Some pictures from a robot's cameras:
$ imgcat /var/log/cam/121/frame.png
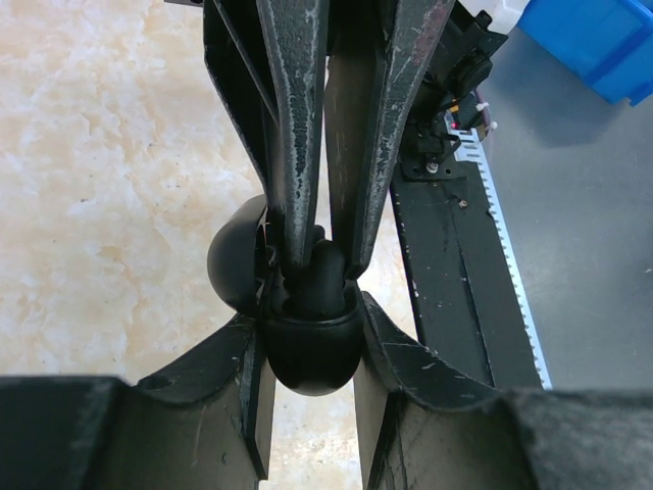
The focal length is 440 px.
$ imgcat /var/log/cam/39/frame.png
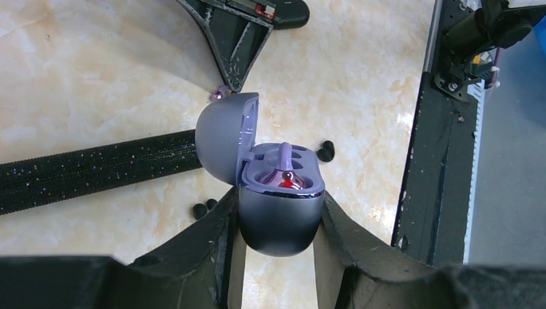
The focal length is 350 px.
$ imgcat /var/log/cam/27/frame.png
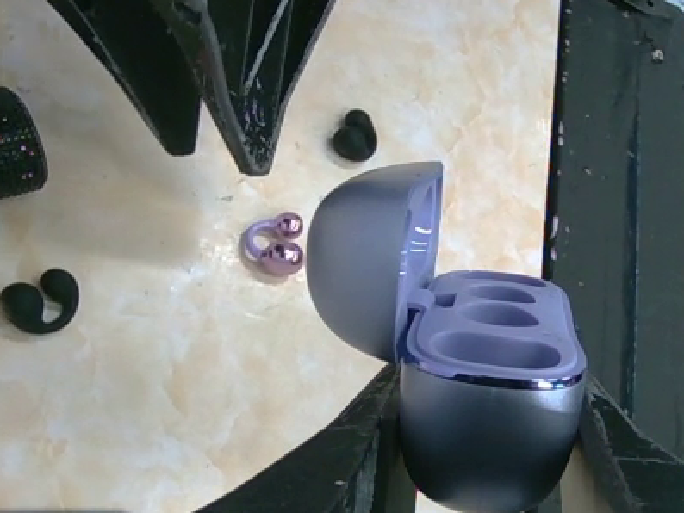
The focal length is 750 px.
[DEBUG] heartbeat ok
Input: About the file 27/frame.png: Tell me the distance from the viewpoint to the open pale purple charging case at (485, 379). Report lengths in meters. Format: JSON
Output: {"estimate_m": 0.097}
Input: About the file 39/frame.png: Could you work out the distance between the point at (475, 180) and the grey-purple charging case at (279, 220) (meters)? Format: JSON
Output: {"estimate_m": 0.517}
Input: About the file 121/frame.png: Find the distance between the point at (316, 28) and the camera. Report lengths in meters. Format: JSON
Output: {"estimate_m": 0.087}
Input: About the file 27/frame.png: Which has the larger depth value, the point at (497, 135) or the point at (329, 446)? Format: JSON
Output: {"estimate": "point at (497, 135)"}
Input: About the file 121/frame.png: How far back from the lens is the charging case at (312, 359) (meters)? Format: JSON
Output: {"estimate_m": 0.098}
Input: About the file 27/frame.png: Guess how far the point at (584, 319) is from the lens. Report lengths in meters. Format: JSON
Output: {"estimate_m": 0.417}
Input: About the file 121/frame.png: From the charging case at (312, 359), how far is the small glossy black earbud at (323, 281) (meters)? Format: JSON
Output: {"estimate_m": 0.018}
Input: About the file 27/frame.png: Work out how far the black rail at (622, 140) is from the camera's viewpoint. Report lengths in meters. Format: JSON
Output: {"estimate_m": 0.472}
